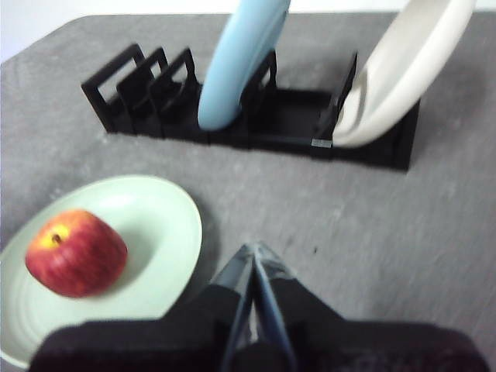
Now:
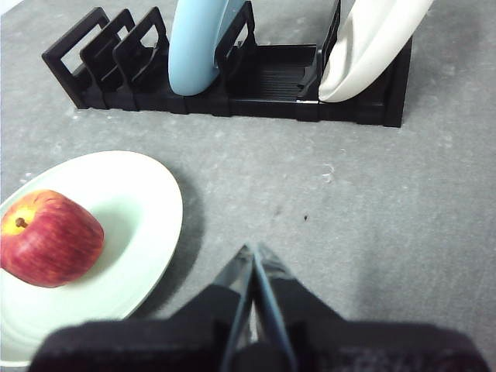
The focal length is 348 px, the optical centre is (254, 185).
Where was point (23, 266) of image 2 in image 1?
[56, 279]
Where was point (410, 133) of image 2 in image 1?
[416, 179]
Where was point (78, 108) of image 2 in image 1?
[108, 132]
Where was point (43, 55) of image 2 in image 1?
[82, 85]
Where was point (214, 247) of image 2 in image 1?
hidden
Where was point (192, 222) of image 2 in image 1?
[209, 247]
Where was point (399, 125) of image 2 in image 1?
[406, 171]
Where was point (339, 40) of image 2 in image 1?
[353, 89]
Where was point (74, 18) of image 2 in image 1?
[107, 48]
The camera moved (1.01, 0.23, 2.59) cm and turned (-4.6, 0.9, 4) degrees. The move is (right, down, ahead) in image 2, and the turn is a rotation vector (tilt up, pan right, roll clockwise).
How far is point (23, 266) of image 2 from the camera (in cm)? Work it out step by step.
Same point in image 1: (56, 279)
Lens distortion: small
Corrected for the turn = (56, 279) rotated by (4.6, -0.9, -4) degrees = (59, 264)
Shift in x = 59 - 23 = 36 px
Pixels from centre = 59 - 254 = -195 px
Depth = (focal length * move right - pixels from centre * move ahead) / shift = (348 * 1.01 - (-195) * 2.59) / 36 = (351.48 - (-505.05)) / 36 = 856.53 / 36 = 23.8 cm
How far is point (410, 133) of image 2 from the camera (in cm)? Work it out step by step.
Same point in image 1: (416, 179)
Lens distortion: small
Corrected for the turn = (416, 179) rotated by (4.6, -0.9, -4) degrees = (409, 140)
Shift in y = 140 - 133 = 7 px, too small to triangulate
Estimated depth ≈ 32.5 cm
